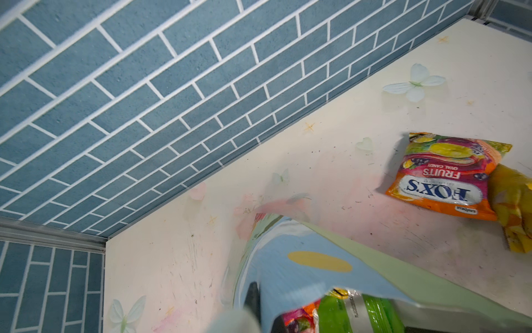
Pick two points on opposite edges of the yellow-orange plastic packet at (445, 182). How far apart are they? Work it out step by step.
Physical span ≈ 12.4 cm
Opposite edges: (440, 212), (455, 137)
Span in the image = √((455 - 440)² + (212 - 137)²) = 76 px
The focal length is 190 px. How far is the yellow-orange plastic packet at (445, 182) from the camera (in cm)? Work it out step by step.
Distance from the camera = focal length × physical span / span in the image = 190 × 12.4 / 76 = 31.0 cm
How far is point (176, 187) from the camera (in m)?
0.55
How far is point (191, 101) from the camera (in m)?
0.37
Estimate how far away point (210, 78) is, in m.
0.35
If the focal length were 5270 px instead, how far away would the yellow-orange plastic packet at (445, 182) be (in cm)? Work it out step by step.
Distance from the camera = focal length × physical span / span in the image = 5270 × 12.4 / 76 = 859.8 cm
